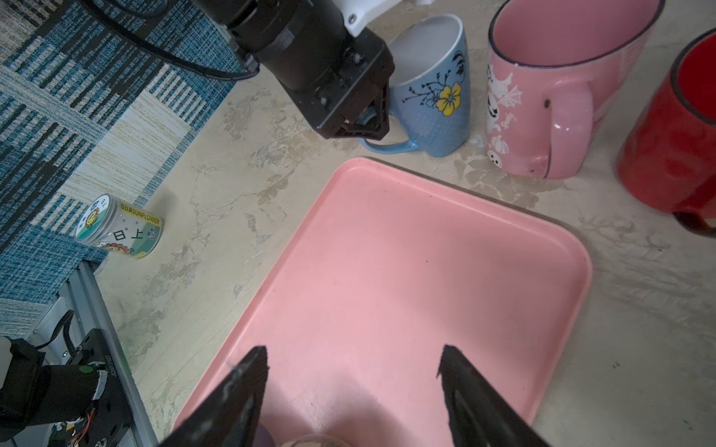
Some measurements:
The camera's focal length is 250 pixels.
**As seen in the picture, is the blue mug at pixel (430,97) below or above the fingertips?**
Above.

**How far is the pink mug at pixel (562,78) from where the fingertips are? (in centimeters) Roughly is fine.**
19 centimeters.

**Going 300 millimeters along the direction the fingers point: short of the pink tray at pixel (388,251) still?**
No.

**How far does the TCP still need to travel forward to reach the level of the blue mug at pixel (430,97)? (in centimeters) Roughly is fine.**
17 centimeters.

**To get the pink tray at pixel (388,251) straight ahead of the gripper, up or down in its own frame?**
Down.

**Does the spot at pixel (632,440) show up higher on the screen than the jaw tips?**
No.

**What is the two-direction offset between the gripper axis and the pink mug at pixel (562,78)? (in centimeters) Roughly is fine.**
Right by 12 centimeters; up by 9 centimeters.

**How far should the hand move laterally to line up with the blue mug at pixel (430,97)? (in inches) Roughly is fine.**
Right by 3 inches.

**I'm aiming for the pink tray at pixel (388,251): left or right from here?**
Right.

